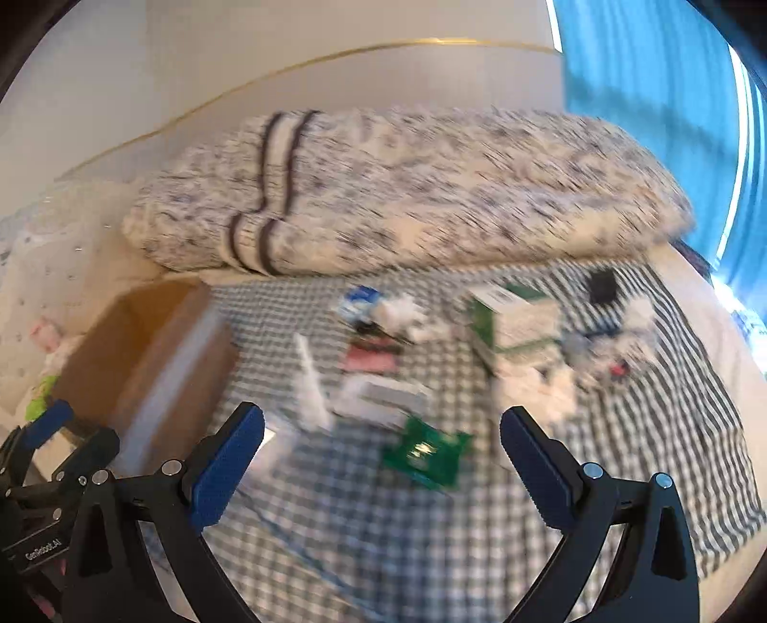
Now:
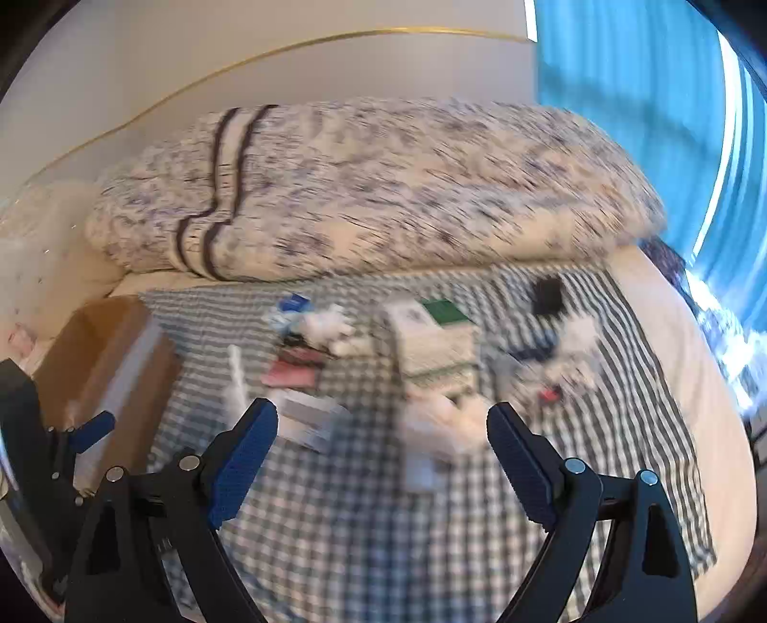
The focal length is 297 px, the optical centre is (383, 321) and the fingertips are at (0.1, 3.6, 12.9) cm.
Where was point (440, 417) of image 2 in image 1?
[535, 387]
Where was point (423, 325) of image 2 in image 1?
[511, 302]
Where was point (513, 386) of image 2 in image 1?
[589, 361]
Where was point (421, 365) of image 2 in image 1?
[512, 339]
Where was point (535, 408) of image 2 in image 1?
[607, 382]
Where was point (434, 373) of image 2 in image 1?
[522, 347]
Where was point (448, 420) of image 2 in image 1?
[543, 390]
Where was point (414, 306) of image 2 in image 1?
[497, 289]
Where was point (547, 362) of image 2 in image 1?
[616, 337]
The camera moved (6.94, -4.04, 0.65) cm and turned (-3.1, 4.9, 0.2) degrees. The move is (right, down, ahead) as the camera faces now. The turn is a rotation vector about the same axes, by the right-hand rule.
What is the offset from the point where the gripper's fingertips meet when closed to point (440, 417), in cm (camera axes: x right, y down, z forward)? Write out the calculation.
Match in image 1: (535, 387)
Lens distortion: too large to triangulate
Estimated depth ≈ 25.9 cm
Right of the camera ≈ 5.3 cm
Down from the camera ≈ 8.8 cm
From the fingertips = (right, down, depth) - fingertips = (5.3, 8.8, 25.9) - (0.1, 3.6, 12.9) = (5.2, 5.2, 13.0) cm
Between the fingers? no
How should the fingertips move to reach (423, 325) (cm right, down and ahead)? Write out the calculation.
Match in image 1: (511, 302)
Lens distortion: too large to triangulate
Estimated depth ≈ 28.6 cm
Right of the camera = (x - centre x) * depth / focal length = (423 - 383) * 28.6 / 297 = 3.9 cm
Down from the camera = (y - centre y) * depth / focal length = (325 - 321) * 28.6 / 297 = 0.4 cm
From the fingertips = (right, down, depth) - fingertips = (3.9, 0.4, 28.6) - (0.1, 3.6, 12.9) = (3.8, -3.2, 15.7) cm
Between the fingers? no
